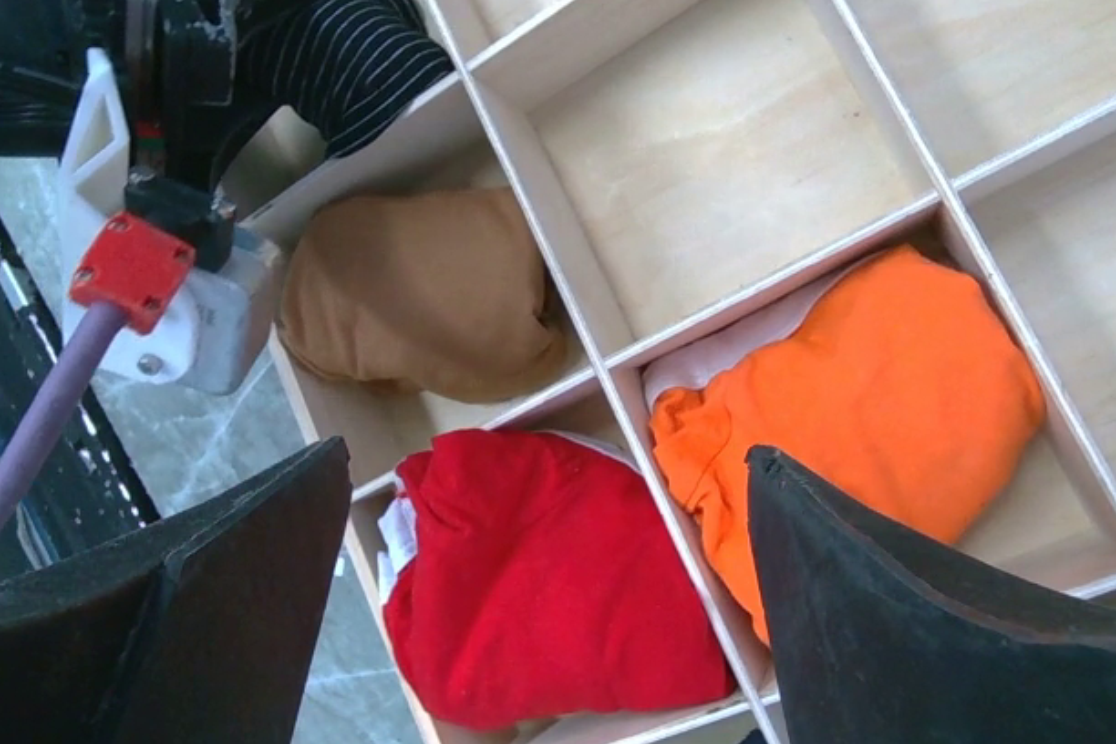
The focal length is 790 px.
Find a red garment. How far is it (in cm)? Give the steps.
Pixel: (544, 609)
Edges: (534, 433), (566, 714)
Span in pixels = √((566 − 534)² + (714 − 433)²) = 283 px
True span ≈ 9.0 cm
Depth = focal length × true span ÷ span in pixels = 790 × 9.0 ÷ 283 = 25.1 cm
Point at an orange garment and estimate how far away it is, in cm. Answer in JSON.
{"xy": [894, 394], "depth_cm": 21.8}
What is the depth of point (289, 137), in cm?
35.0
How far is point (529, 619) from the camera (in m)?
0.24
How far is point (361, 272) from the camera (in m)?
0.28
